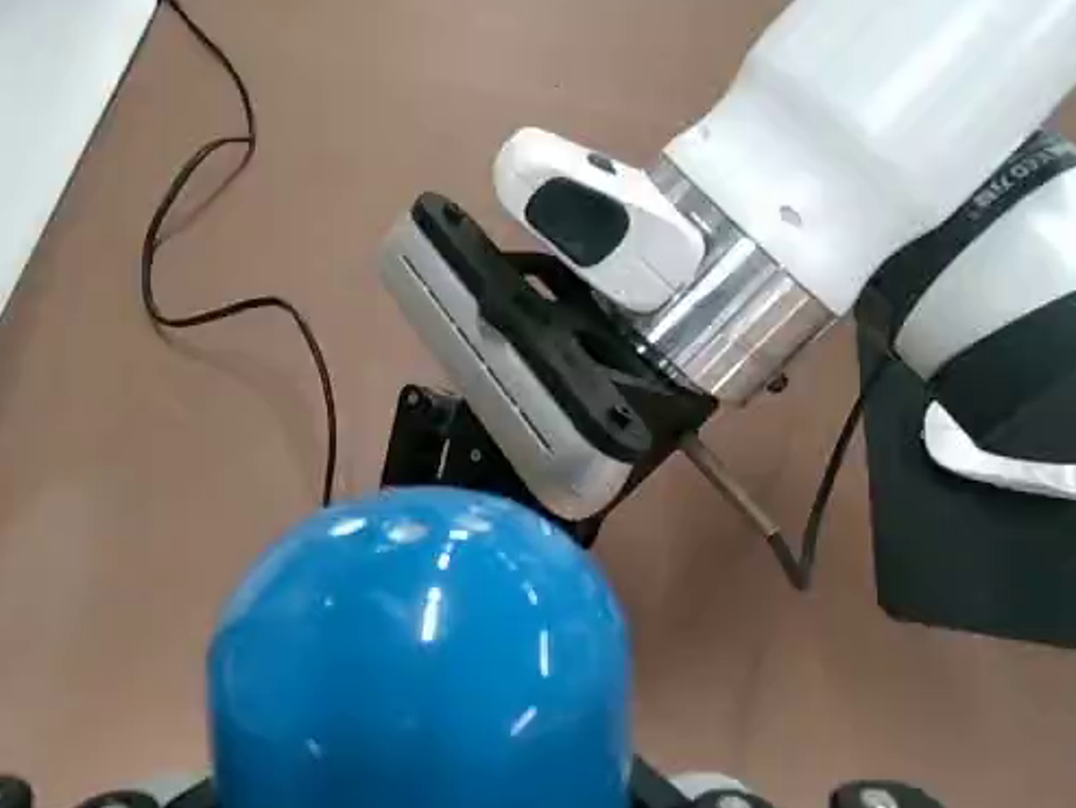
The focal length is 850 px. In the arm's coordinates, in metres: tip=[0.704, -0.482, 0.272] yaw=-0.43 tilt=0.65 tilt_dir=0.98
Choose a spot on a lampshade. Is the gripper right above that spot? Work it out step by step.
Lampshade: at (417, 671)
Going straight down, the gripper lands at: (461, 716)
Error right in the picture ≈ -0.009 m
Error up in the picture ≈ -0.010 m (measured in the arm's xy plane; from this camera angle, the point appears above the landing spot)
Picture right, in the arm's axes = (cos(yaw), sin(yaw)) = (cos(-0.43), sin(-0.43)) = (0.909, -0.417)
Picture up, in the arm's axes = (-sin(yaw), cos(yaw)) = (0.417, 0.909)
Move = error right × picture right + error up × picture up = -0.009 × (0.909, -0.417) + (-0.010) × (0.417, 0.909) = (-0.012, -0.005) m
New position = tip + move = (0.704, -0.482) + (-0.012, -0.005) = (0.692, -0.487) m
Length of the move = √((-0.012)² + (-0.005)²) = 0.013 m
Lined up (within 0.02 m)? 0.013 < 0.02, so yes
